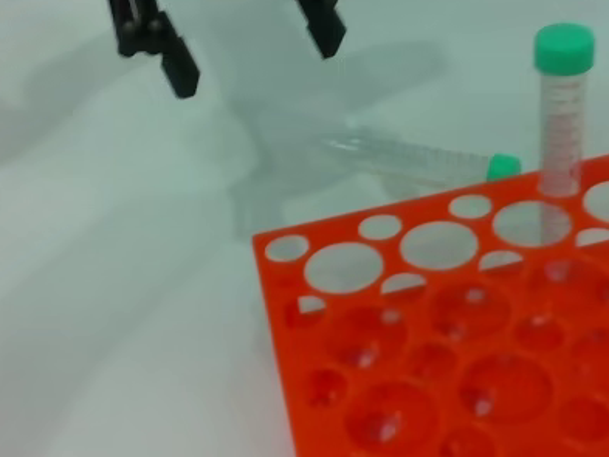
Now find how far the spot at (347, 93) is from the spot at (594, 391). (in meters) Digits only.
0.304

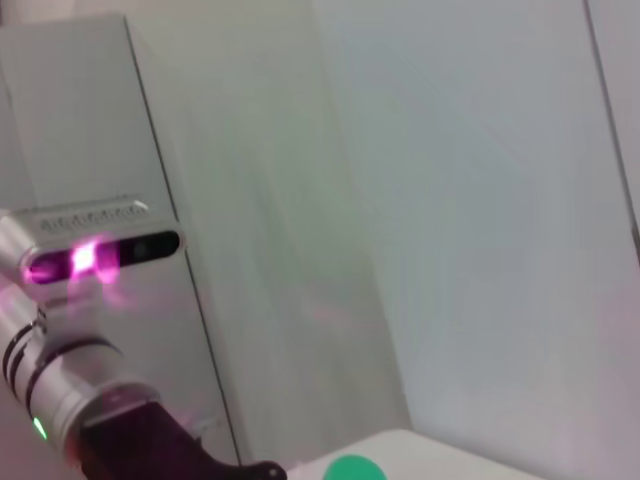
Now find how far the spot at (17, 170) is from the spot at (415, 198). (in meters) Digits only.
1.305

